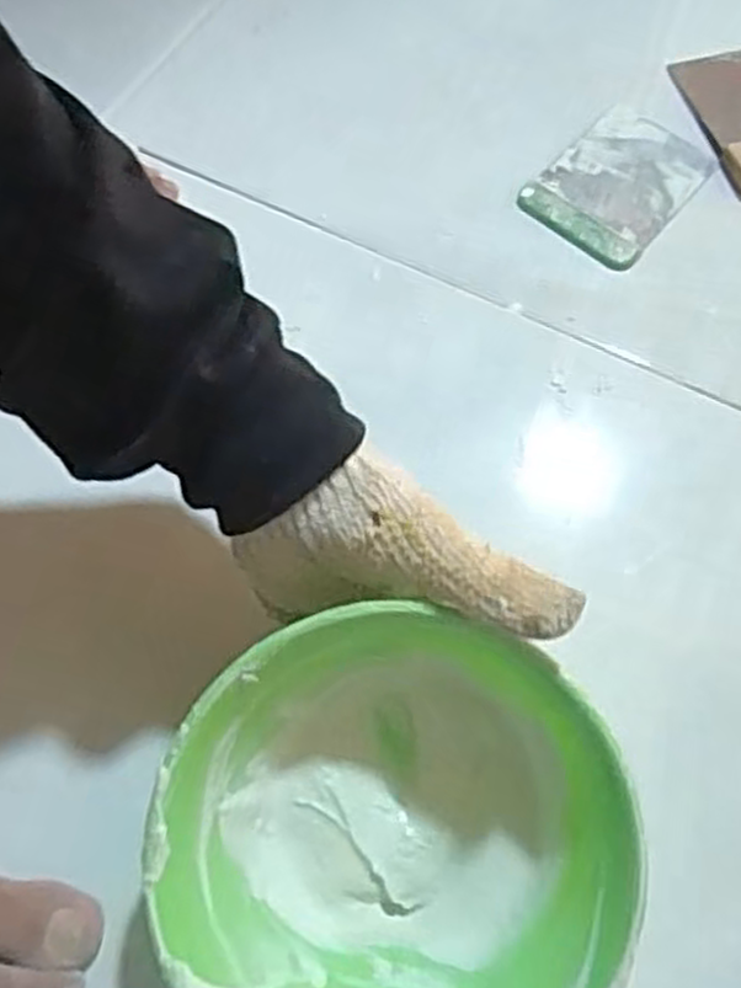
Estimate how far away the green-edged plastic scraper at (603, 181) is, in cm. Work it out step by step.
Endpoints: (664, 126), (567, 243)
Real span ≈ 9.3 cm
Span in pixels = √((664 − 567)² + (243 − 126)²) = 152 px
Focal length ≈ 930 px
Distance from the camera = focal length × real span / span in pixels = 930 × 9.3 / 152 = 56.9 cm
